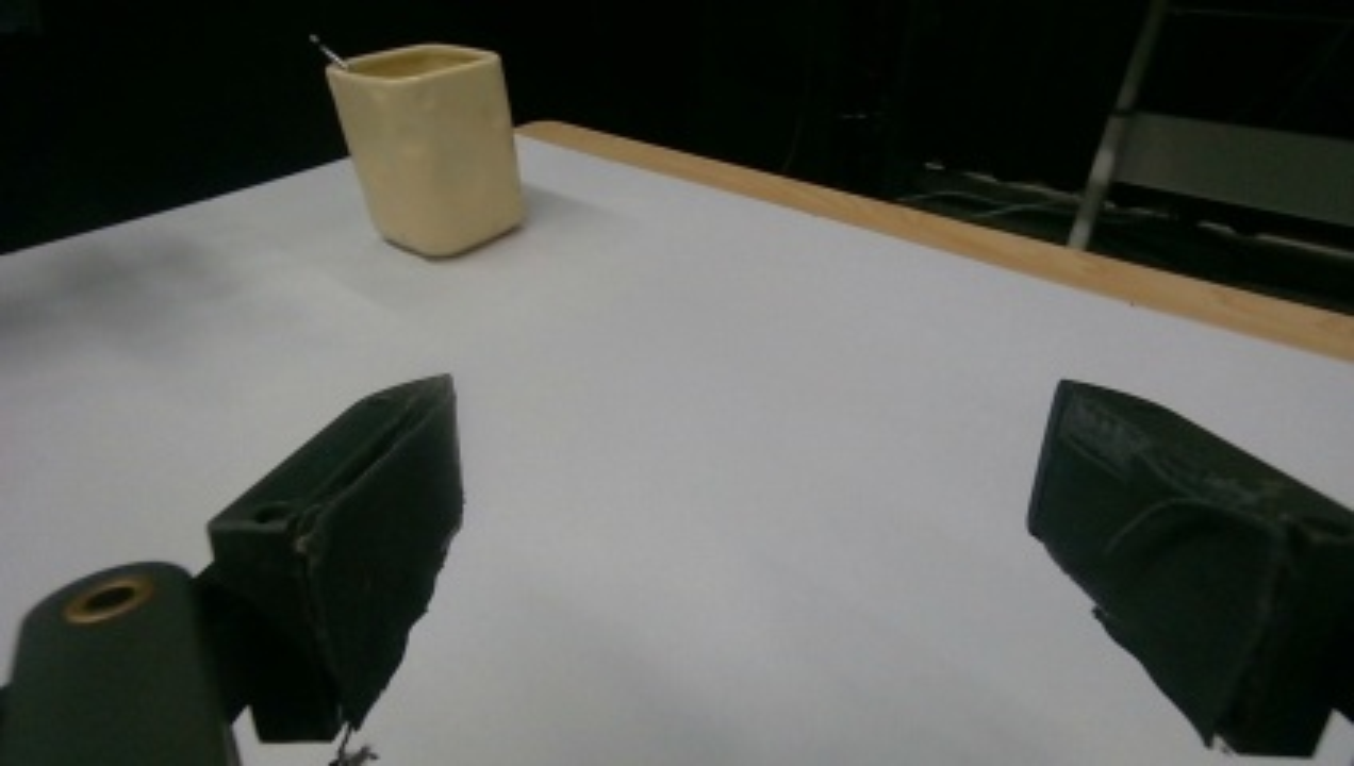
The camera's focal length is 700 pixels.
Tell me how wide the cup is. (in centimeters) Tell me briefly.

About 9.7 cm across.

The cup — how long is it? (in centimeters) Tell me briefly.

Roughly 13.7 cm at its longest.

